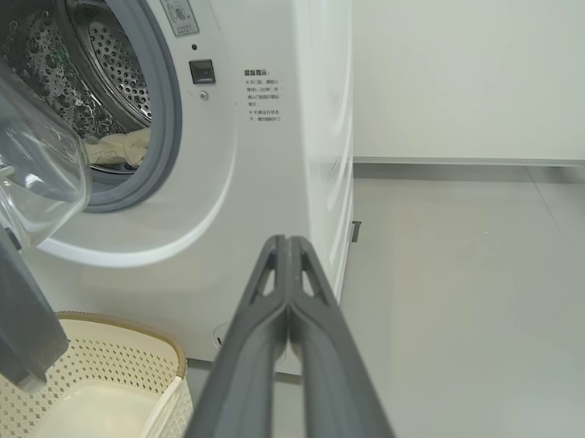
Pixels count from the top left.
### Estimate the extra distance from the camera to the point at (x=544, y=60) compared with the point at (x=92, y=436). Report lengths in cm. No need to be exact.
29cm

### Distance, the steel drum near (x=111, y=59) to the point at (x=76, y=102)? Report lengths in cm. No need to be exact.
11cm

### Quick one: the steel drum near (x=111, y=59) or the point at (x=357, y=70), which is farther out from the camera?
the point at (x=357, y=70)

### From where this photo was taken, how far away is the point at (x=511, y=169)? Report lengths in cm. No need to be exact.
102cm

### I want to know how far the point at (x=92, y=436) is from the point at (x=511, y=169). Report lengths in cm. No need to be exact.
108cm

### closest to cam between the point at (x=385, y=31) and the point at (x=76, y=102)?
the point at (x=76, y=102)

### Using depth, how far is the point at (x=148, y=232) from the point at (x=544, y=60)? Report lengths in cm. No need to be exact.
84cm

